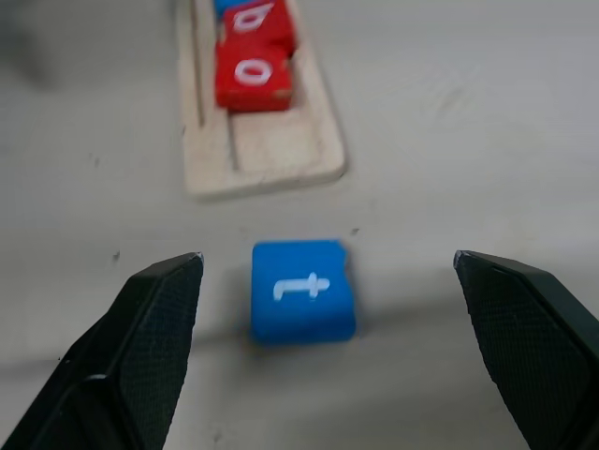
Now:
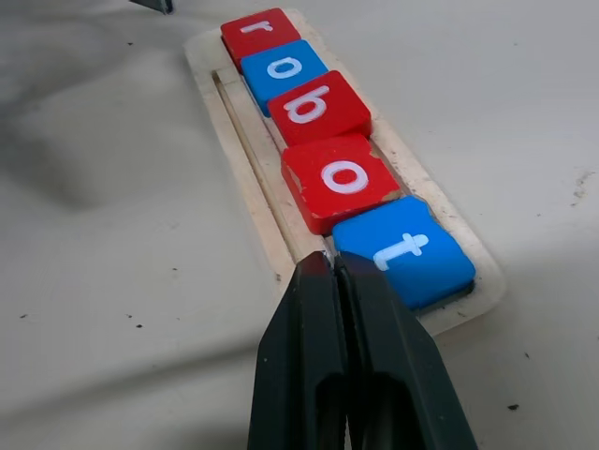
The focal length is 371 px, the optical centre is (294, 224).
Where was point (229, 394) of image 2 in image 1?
[161, 216]
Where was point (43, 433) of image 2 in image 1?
[19, 231]
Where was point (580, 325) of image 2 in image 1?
[424, 194]
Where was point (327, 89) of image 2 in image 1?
[270, 7]
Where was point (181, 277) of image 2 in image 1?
[137, 139]
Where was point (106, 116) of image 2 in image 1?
[92, 18]
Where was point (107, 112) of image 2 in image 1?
[93, 15]
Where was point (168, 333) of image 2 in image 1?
[121, 175]
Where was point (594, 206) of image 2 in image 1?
[461, 121]
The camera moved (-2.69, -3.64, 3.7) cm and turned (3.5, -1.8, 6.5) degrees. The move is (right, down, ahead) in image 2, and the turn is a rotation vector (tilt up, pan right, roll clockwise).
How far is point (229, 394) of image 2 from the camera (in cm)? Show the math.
Match in image 1: (161, 216)
Lens distortion: small
Without the rotation = (161, 216) rotated by (-3.5, 1.8, -6.5) degrees = (175, 253)
Disparity in y = 253 − 394 = -141 px
Pixels from centre = 253 − 224 = 29 px
Depth = (focal length × move down − pixels from centre × move ahead) ÷ disparity = (371 × (-3.64) − 29 × 3.7) ÷ (-141) = (-1350.44 − 107.3) ÷ (-141) = -1457.74 ÷ (-141) = 10.3 cm
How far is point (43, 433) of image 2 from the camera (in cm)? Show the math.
Match in image 1: (19, 231)
Lens distortion: small
Without the rotation = (19, 231) rotated by (-3.5, 1.8, -6.5) degrees = (39, 283)
Disparity in y = 283 − 433 = -150 px
Pixels from centre = 283 − 224 = 59 px
Depth = (focal length × move down − pixels from centre × move ahead) ÷ disparity = (371 × (-3.64) − 59 × 3.7) ÷ (-150) = (-1350.44 − 218.3) ÷ (-150) = -1568.74 ÷ (-150) = 10.5 cm
